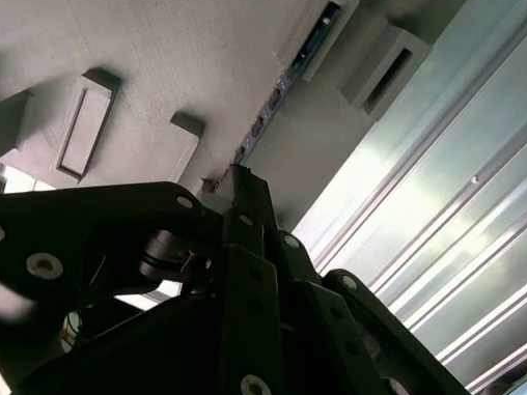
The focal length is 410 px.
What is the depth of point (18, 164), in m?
0.235
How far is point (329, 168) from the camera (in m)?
0.218
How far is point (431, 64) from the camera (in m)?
0.193
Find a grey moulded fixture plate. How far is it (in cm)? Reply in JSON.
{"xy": [96, 87], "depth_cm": 19.5}
